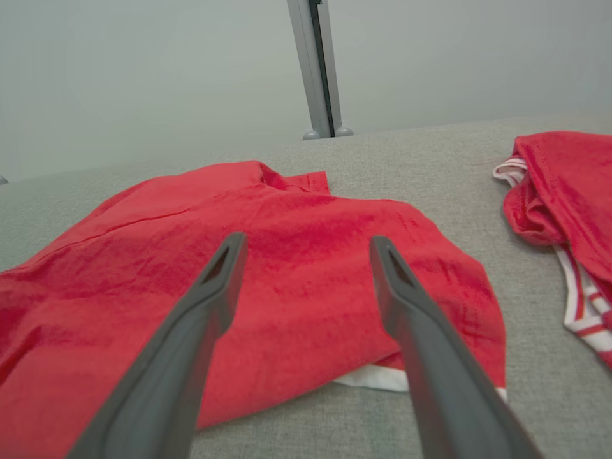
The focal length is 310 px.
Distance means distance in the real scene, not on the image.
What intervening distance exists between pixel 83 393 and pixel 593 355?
0.840 feet

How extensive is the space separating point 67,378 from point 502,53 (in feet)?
2.29

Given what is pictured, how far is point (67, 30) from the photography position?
606 mm

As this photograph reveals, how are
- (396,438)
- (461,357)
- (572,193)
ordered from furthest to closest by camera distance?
1. (572,193)
2. (396,438)
3. (461,357)

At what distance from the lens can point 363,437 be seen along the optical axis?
13.9 cm

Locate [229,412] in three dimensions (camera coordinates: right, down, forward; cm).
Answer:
(-3.5, 8.5, 14.5)

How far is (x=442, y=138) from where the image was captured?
33.1cm

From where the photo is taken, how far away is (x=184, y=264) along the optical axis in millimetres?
193

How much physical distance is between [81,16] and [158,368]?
794 mm

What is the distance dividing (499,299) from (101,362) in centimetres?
22.4

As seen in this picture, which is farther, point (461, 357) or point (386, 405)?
point (386, 405)

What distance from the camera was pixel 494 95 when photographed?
22.05 inches

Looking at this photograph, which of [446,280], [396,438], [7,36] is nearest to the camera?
[396,438]

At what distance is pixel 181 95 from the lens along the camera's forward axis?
0.66 m

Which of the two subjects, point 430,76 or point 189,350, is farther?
point 430,76

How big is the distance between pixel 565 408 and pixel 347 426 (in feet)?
0.32

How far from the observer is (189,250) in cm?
19.3

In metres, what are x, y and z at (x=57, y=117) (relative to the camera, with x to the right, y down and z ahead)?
(-0.604, -0.273, 0.745)

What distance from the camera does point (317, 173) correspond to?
11.07 inches

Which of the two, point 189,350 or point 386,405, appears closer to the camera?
point 189,350

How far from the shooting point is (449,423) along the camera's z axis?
54 millimetres

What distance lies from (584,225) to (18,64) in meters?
1.01

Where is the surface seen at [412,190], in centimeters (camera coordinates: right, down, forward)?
(8.9, -3.3, 25.9)
